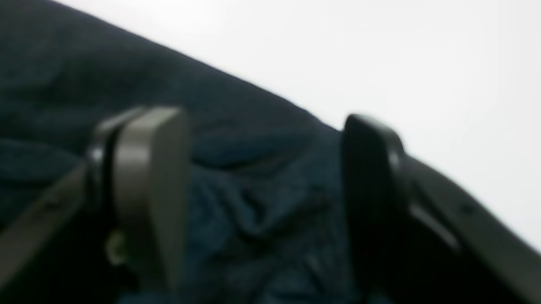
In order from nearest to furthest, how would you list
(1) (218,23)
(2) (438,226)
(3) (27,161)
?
(2) (438,226)
(3) (27,161)
(1) (218,23)

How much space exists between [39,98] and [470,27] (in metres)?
0.191

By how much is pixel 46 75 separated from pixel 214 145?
64 mm

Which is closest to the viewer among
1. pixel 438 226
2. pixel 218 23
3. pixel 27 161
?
pixel 438 226

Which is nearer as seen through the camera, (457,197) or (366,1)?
(457,197)

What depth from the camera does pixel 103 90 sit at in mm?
157

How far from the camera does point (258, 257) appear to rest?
0.161 m

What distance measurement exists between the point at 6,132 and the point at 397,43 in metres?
0.165

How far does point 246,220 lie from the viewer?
16.0 centimetres

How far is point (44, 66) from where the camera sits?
0.156 m

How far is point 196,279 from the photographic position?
162 millimetres

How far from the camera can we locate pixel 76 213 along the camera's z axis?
0.078 meters

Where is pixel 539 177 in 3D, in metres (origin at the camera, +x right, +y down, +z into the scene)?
(0.131, 0.013, 0.213)

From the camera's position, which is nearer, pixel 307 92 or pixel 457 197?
pixel 457 197

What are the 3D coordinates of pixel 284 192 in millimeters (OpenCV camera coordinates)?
(5, 16, 165)

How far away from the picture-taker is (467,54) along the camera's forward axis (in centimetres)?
21.1

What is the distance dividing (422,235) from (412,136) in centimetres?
13.0

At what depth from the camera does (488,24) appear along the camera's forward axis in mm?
215

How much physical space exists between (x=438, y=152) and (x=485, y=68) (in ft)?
0.159

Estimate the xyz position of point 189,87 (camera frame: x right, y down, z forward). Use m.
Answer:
(-0.032, -0.025, 0.172)

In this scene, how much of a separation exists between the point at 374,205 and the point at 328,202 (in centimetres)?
7.4

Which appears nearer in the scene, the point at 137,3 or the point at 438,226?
the point at 438,226

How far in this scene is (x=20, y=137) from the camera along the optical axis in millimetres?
147
